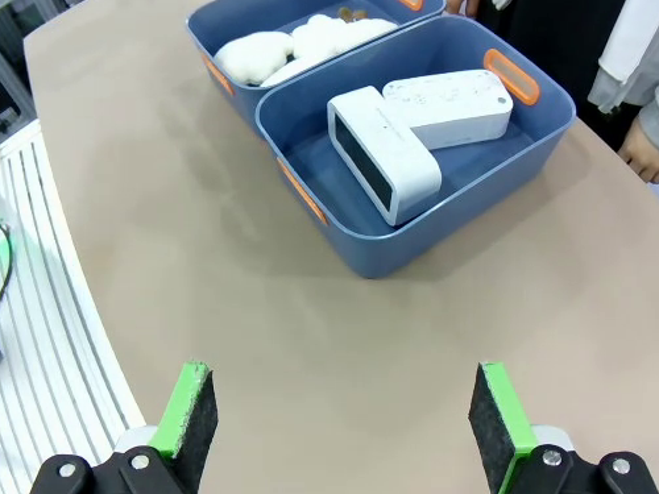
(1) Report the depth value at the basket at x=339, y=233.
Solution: Around 39.2 centimeters.
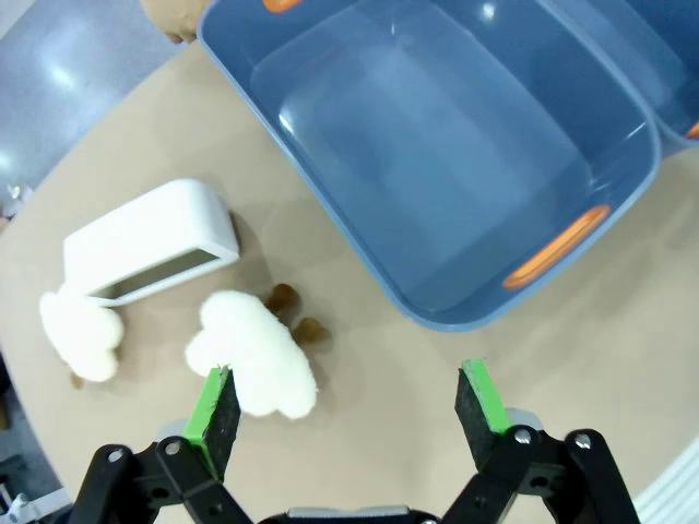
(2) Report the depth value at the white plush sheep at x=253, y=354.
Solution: Around 25.8 centimeters.
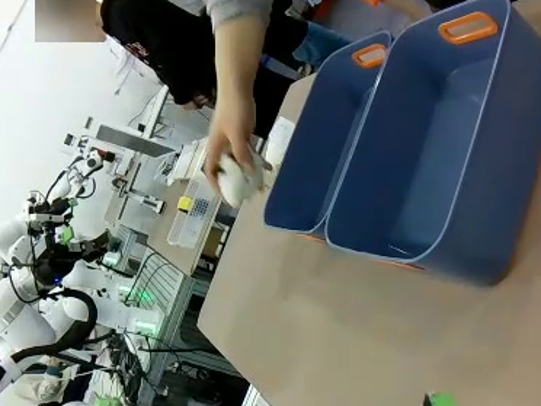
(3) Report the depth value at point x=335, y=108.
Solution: Around 79.8 centimeters.
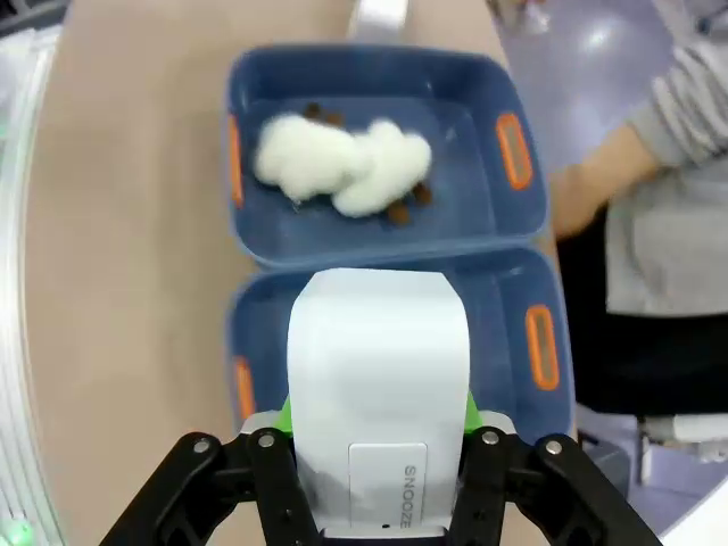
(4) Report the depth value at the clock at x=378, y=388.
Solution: Around 10.2 centimeters.
